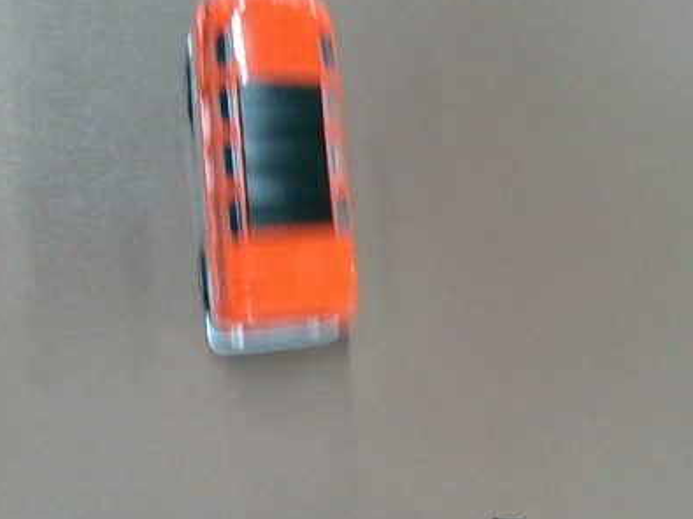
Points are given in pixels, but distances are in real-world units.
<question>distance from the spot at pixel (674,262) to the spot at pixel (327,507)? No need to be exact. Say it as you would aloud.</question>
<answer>seven inches</answer>
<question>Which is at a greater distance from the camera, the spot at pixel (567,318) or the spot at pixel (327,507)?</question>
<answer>the spot at pixel (567,318)</answer>
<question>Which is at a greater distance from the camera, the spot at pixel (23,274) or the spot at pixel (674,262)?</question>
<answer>the spot at pixel (674,262)</answer>
